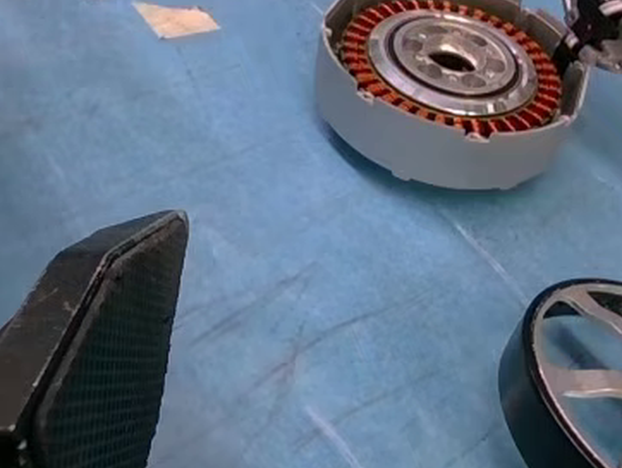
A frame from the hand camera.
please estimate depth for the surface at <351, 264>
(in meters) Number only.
0.201
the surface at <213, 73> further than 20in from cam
No.
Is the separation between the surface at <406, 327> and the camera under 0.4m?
Yes.
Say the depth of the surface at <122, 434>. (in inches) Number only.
3.1
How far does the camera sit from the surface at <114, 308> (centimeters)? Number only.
7.6
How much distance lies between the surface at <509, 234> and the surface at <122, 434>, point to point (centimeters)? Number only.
16.4
